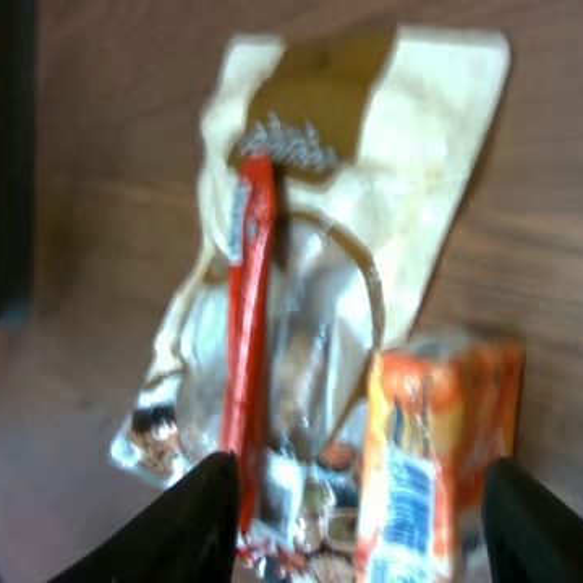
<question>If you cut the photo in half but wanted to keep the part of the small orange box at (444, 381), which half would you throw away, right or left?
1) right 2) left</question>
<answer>2</answer>
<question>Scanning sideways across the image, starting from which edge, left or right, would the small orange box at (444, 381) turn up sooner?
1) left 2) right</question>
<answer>2</answer>
